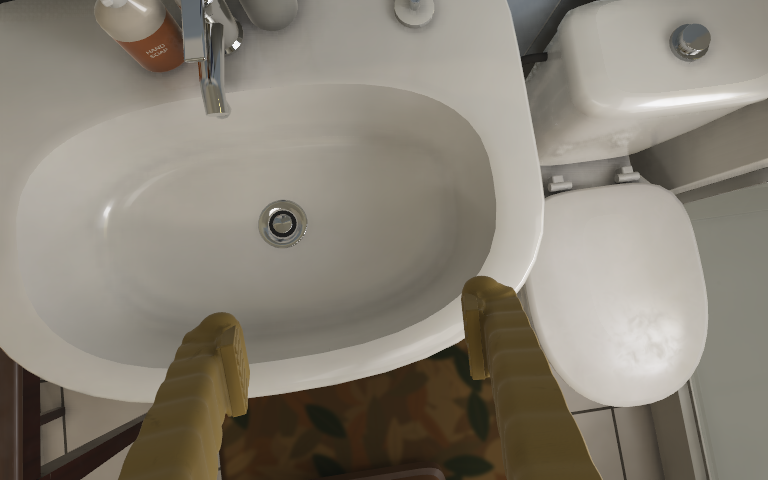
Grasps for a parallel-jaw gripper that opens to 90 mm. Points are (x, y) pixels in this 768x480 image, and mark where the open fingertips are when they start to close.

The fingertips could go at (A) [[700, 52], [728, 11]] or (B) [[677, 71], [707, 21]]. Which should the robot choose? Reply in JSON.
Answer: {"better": "B", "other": "finger_hits_object"}

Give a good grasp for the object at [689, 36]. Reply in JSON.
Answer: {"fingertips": [[672, 24], [705, 64]]}

